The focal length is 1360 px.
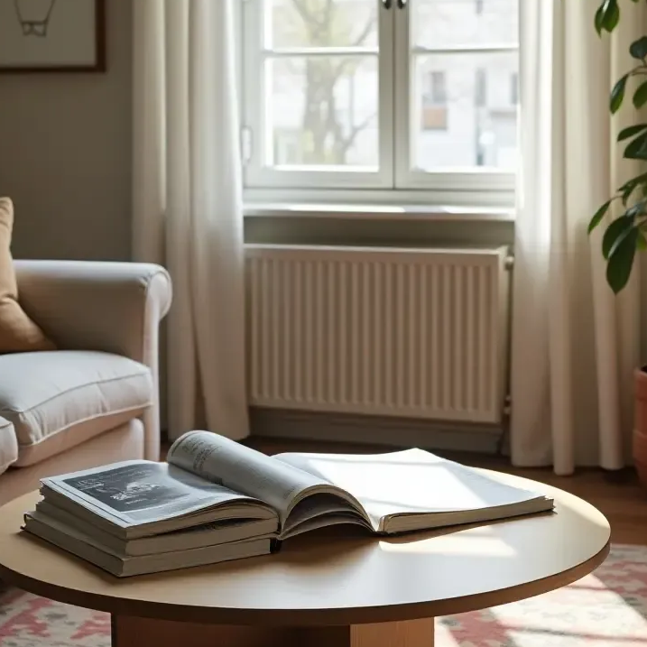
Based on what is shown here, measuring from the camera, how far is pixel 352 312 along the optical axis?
4.12 metres

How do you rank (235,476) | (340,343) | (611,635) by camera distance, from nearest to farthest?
(235,476) < (611,635) < (340,343)

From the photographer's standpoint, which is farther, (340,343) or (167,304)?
(340,343)

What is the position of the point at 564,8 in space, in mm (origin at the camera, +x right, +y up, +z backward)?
(676, 884, -3812)

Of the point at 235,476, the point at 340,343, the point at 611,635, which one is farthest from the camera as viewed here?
the point at 340,343

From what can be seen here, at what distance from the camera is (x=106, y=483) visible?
2.02 metres

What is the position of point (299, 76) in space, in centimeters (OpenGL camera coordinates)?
(-8, 79, -433)

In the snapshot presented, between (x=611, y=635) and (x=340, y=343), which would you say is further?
(x=340, y=343)

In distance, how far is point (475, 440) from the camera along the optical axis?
4.20 meters

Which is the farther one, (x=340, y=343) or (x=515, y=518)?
(x=340, y=343)

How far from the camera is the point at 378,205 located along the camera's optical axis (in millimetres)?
4253

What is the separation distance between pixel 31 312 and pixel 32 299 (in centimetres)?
3

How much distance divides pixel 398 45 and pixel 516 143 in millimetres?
511

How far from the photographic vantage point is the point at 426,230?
417cm

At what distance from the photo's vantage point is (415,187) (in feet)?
13.9

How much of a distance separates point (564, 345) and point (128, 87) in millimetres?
1618

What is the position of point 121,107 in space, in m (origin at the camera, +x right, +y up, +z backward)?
(-0.65, 0.69, -4.37)

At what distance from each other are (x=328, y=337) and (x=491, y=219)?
0.61 metres

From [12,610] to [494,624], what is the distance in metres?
0.97

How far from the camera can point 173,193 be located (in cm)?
417

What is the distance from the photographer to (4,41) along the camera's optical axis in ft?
14.6

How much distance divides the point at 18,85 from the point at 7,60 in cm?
9

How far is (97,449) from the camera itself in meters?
3.16
